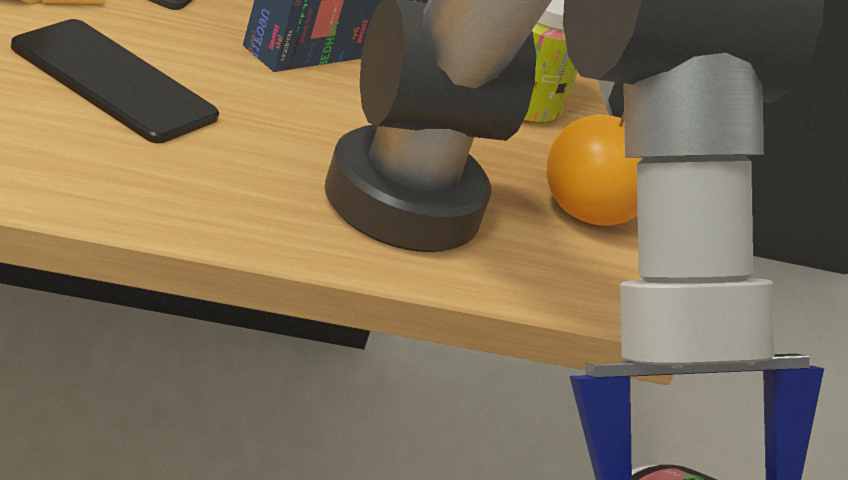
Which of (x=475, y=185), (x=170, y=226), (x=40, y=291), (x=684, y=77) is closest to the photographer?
(x=684, y=77)

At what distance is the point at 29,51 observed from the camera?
4.289 feet

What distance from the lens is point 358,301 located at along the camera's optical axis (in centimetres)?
119.9

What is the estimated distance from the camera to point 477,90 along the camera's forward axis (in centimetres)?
120.1

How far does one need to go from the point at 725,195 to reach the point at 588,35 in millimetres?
95

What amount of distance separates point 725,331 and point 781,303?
1.866 metres

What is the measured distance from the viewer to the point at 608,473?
0.861m

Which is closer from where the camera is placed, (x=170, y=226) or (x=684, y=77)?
(x=684, y=77)

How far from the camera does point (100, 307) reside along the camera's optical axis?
2231 mm

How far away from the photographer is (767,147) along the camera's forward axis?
2.662 m

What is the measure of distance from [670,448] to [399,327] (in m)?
1.164

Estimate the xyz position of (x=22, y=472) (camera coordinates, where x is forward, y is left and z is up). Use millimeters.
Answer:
(1964, 410, -237)

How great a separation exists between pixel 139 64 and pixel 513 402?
106.5 cm

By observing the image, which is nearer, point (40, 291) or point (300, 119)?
point (300, 119)

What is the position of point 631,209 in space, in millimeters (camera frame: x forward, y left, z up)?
(1314, -142, 21)

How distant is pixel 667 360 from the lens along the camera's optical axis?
0.847 meters

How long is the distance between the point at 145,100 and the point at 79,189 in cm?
11.8

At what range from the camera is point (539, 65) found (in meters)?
1.408

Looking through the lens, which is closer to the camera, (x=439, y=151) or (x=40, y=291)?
(x=439, y=151)

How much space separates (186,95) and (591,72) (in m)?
0.516

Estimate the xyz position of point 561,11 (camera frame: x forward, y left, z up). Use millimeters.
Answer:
(1390, -99, 165)

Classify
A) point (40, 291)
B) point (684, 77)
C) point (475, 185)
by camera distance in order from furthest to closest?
point (40, 291), point (475, 185), point (684, 77)

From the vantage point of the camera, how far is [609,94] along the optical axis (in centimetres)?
307.4
